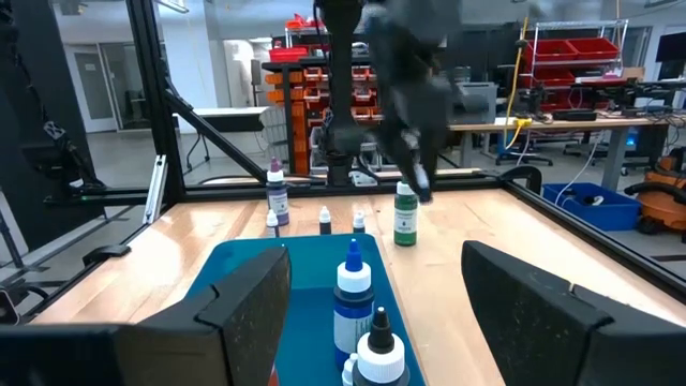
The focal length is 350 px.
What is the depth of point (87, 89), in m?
4.222
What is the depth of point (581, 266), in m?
0.459
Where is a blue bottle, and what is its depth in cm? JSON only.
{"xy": [354, 291], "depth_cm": 26.7}
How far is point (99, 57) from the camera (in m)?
4.168
